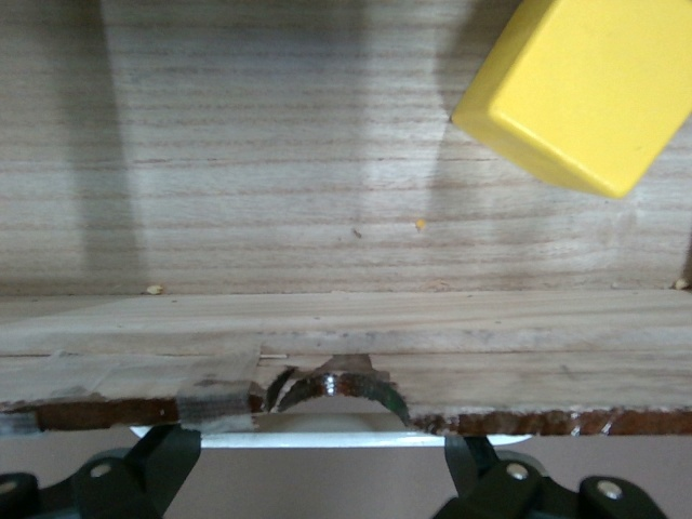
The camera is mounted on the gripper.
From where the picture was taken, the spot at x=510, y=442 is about 12.4 in away.
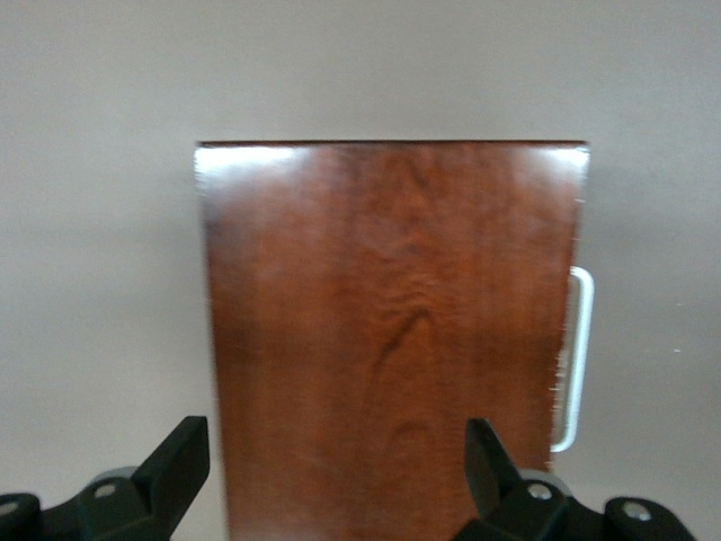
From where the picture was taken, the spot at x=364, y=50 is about 18.6 in away.
